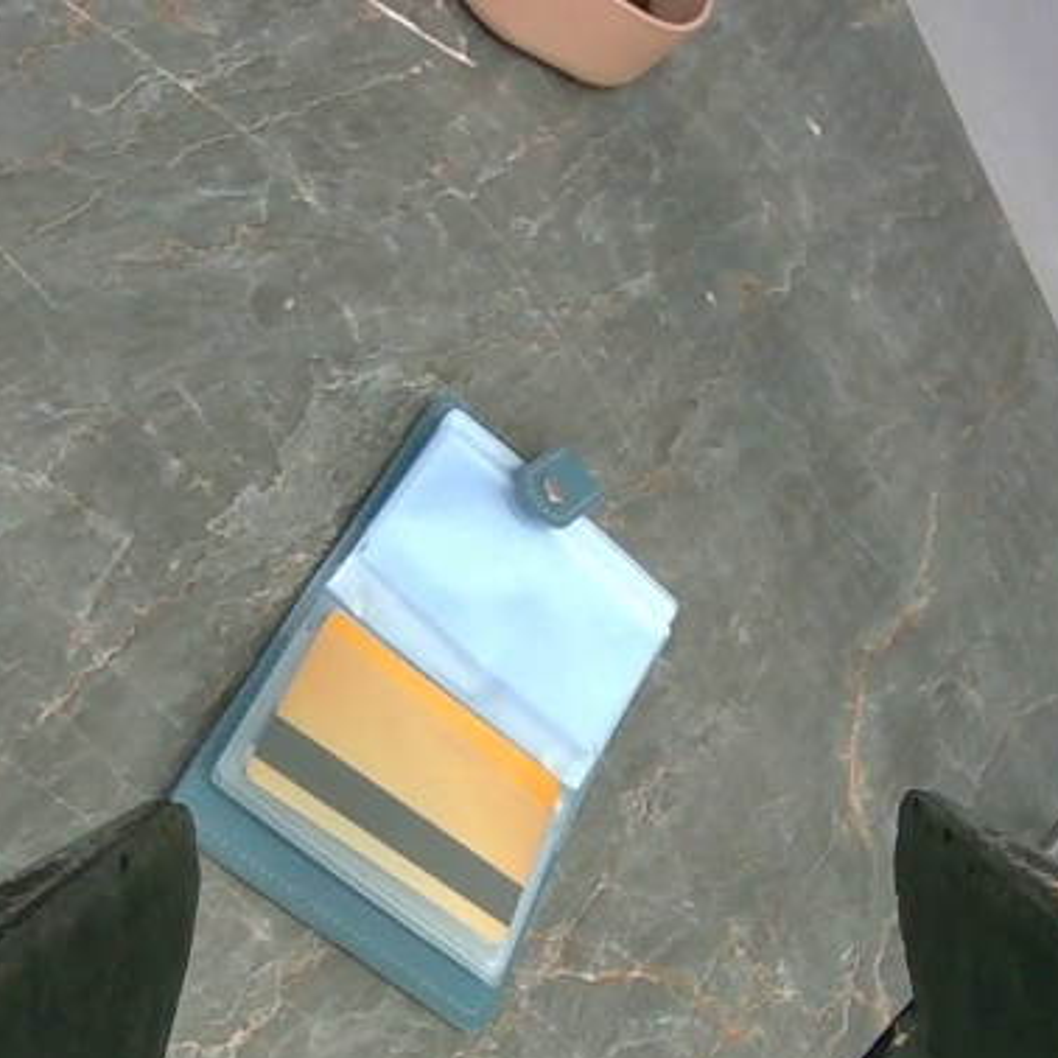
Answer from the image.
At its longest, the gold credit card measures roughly eight centimetres.
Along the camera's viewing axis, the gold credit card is thirty-two centimetres out.
